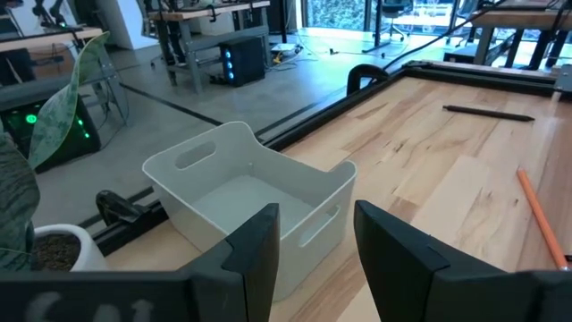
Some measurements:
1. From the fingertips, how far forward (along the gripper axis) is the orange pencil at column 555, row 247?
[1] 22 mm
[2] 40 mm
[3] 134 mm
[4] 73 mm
[3] 134 mm
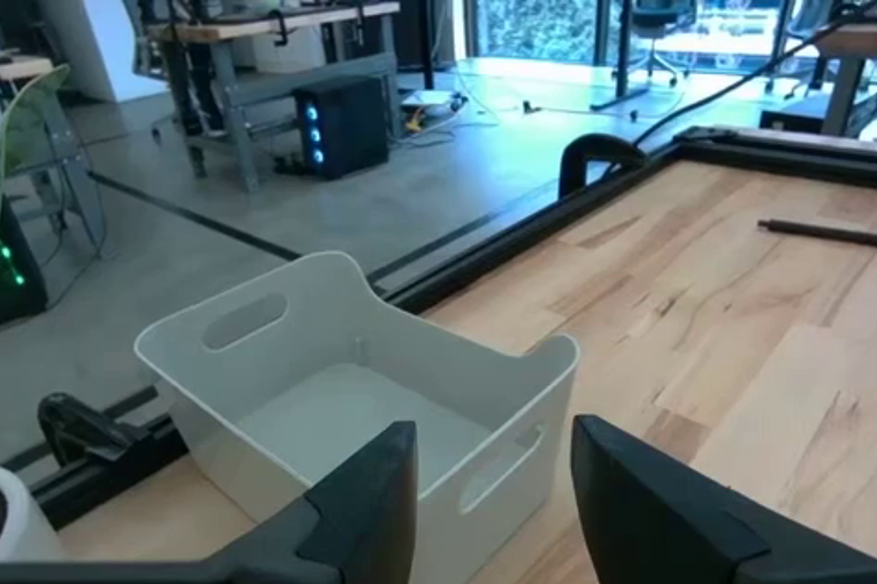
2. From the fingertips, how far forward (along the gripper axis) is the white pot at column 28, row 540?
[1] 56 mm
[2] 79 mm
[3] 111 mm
[2] 79 mm
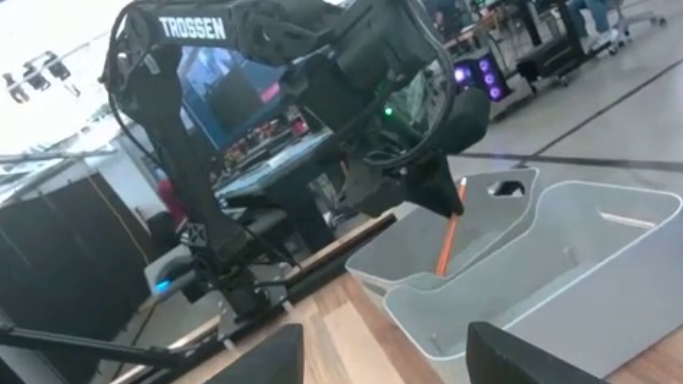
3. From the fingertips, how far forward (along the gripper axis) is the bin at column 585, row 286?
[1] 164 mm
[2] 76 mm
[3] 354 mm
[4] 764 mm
[1] 164 mm
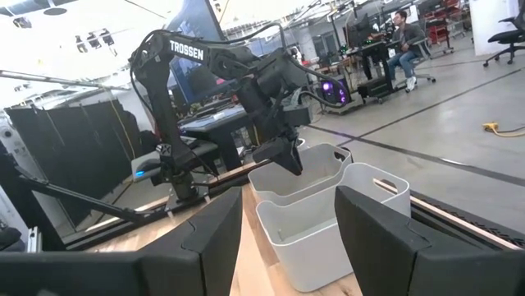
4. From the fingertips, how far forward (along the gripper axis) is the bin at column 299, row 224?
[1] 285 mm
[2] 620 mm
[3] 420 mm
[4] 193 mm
[1] 285 mm
